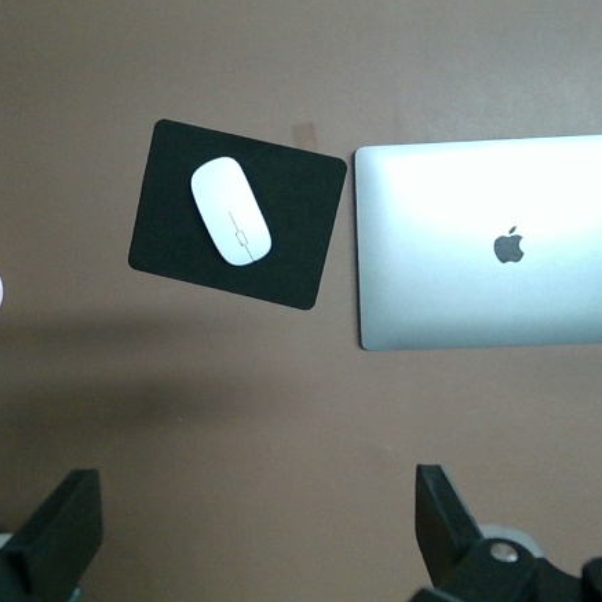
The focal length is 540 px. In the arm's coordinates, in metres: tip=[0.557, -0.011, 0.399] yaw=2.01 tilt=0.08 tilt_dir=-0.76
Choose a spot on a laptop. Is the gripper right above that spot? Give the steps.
Laptop: at (497, 243)
Where the gripper would land: (313, 291)
Error right in the image ≈ 0.189 m
Error up in the image ≈ 0.049 m
Image right, in the arm's axes = (cos(yaw), sin(yaw)) = (cos(2.01), sin(2.01)) = (-0.425, 0.905)
Image up, in the arm's axes = (-sin(yaw), cos(yaw)) = (-0.905, -0.425)
Move = error right × image right + error up × image up = 0.189 × (-0.425, 0.905) + 0.049 × (-0.905, -0.425) = (-0.125, 0.150) m
Goal = tip + move = (0.557, -0.011) + (-0.125, 0.150) = (0.432, 0.139) m
Distance to move = √((-0.125)² + 0.150²) = 0.195 m
Lined up (within 0.02 m)? 0.195 ≥ 0.02, so no
